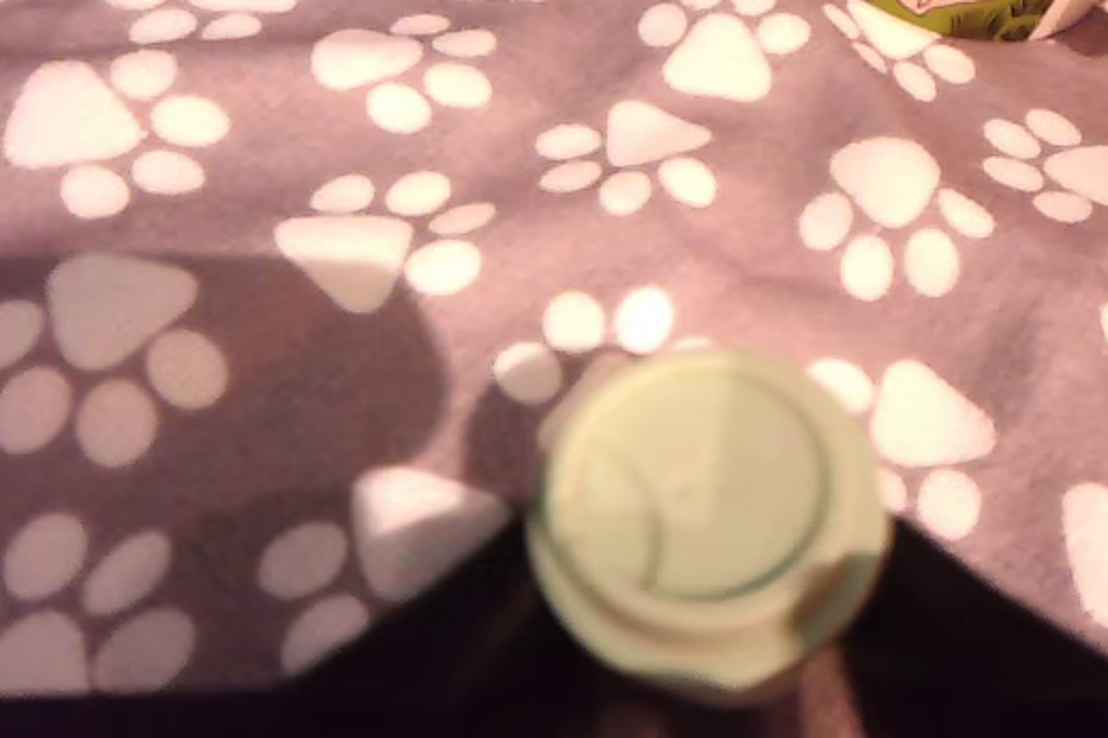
Along the camera's viewing axis, the pale cream-yellow coffee capsule located at 709,508 is 9 centimeters out.
To grasp the pale cream-yellow coffee capsule located at 709,508, the gripper must open about 3 centimeters.
